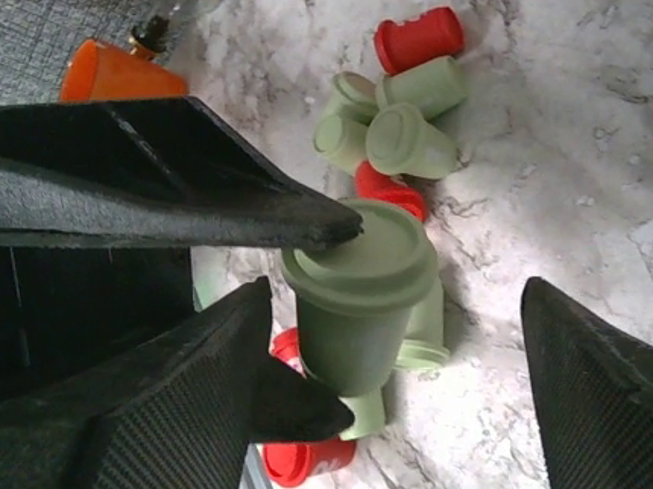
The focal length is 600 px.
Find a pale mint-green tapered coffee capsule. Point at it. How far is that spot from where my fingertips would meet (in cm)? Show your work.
Where the fingertips would meet: pixel (382, 297), depth: about 14.9 cm
Pale mint-green tapered coffee capsule: pixel (404, 145), depth: about 28.6 cm
Forward = object depth - fingertip depth = 28.6 - 14.9 = 13.7 cm
Right of the fingertips: about 0.5 cm
Down from the fingertips: about -5.6 cm
Total distance = sqrt(forward^2 + right^2 + down^2) = sqrt(13.7^2 + 0.5^2 + (-5.6)^2) = 14.8 cm
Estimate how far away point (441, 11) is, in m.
0.311
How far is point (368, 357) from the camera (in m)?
0.138
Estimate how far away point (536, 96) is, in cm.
28.8
